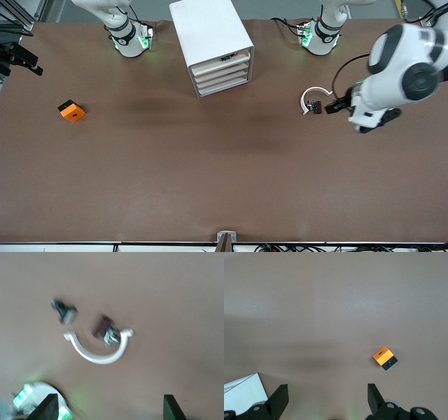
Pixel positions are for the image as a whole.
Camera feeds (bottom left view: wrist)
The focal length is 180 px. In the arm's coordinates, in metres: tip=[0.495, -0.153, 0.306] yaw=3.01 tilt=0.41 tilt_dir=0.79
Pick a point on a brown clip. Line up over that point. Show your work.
Brown clip: pixel (103, 327)
Going straight down, the gripper lands at: (148, 312)
Error right in the image: about -0.115 m
Error up in the image: about -0.038 m
Image right, in the arm's axes = (cos(yaw), sin(yaw)) = (cos(3.01), sin(3.01)) = (-0.991, 0.131)
Image up, in the arm's axes = (-sin(yaw), cos(yaw)) = (-0.131, -0.991)
Move = error right * image right + error up * image up = -0.115 * (-0.991, 0.131) + (-0.038) * (-0.131, -0.991) = (0.119, 0.023) m
Target = tip + move = (0.495, -0.153) + (0.119, 0.023) = (0.614, -0.130) m
Length of the move = sqrt(0.119^2 + 0.023^2) = 0.121 m
Lined up to begin with (within 0.02 m)? 0.121 >= 0.02, so no
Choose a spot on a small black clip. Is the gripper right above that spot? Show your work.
Small black clip: pixel (64, 311)
Going straight down, the gripper lands at: (148, 312)
Error right in the image: about -0.222 m
Error up in the image: about 0.000 m
Image right, in the arm's axes = (cos(yaw), sin(yaw)) = (cos(3.01), sin(3.01)) = (-0.991, 0.131)
Image up, in the arm's axes = (-sin(yaw), cos(yaw)) = (-0.131, -0.991)
Move = error right * image right + error up * image up = -0.222 * (-0.991, 0.131) + 0.000 * (-0.131, -0.991) = (0.220, -0.029) m
Target = tip + move = (0.495, -0.153) + (0.220, -0.029) = (0.715, -0.182) m
Length of the move = sqrt(0.220^2 + (-0.029)^2) = 0.222 m
Lined up (within 0.02 m)? 0.222 >= 0.02, so no
